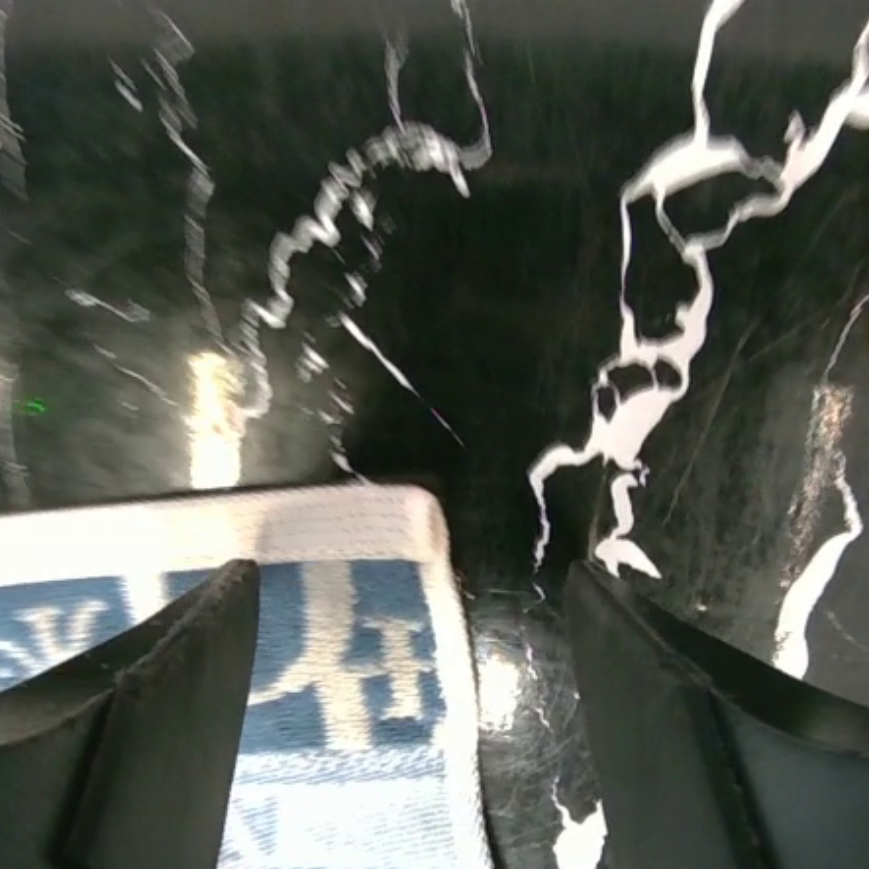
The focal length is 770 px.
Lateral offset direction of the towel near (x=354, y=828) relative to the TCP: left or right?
left
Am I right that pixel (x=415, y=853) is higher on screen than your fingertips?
no
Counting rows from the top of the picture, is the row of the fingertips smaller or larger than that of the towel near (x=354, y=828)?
smaller
